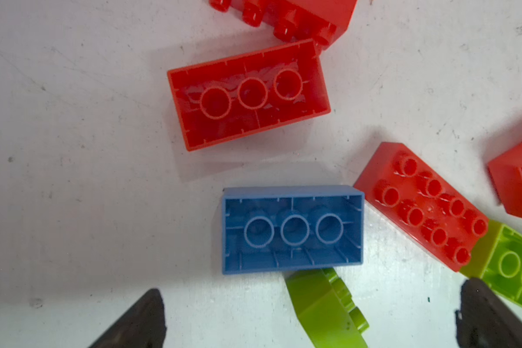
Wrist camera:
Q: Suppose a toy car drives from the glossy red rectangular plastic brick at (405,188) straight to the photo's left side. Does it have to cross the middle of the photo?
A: Yes.
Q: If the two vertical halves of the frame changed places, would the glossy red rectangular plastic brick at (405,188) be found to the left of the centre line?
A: Yes.
